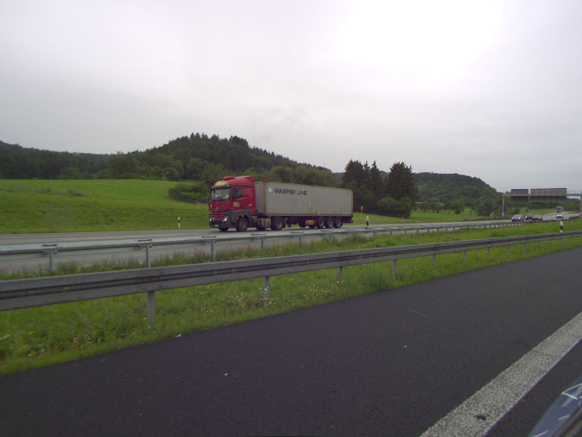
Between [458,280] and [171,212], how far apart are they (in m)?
30.0

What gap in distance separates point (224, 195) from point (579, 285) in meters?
21.2

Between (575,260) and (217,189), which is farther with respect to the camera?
(217,189)

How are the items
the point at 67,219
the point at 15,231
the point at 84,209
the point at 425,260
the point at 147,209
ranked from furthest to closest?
the point at 147,209 → the point at 84,209 → the point at 67,219 → the point at 15,231 → the point at 425,260

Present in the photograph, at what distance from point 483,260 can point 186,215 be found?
2834cm

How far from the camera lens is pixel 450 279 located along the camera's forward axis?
8.61 meters

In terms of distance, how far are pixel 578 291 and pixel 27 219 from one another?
98.0 ft

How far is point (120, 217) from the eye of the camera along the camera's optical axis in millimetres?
29914

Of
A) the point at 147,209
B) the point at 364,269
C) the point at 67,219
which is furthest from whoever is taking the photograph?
the point at 147,209

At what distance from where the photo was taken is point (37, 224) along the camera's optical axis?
2472 centimetres

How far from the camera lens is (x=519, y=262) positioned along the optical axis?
11811mm

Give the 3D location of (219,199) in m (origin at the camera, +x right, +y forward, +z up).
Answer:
(-5.13, 25.91, 1.36)

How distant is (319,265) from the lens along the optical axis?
6939 mm

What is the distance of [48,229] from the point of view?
2333cm

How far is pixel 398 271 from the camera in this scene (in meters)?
9.09

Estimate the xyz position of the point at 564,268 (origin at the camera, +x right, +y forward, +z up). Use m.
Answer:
(7.98, 10.73, -1.39)

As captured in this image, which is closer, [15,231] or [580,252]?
[580,252]

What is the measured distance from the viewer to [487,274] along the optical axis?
9.25 m

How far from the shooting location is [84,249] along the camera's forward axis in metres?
7.90

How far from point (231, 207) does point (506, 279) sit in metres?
18.9

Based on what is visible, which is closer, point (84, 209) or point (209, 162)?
point (84, 209)

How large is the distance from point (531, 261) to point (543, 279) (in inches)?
162

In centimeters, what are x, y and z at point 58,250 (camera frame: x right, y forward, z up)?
(-490, 751, -65)
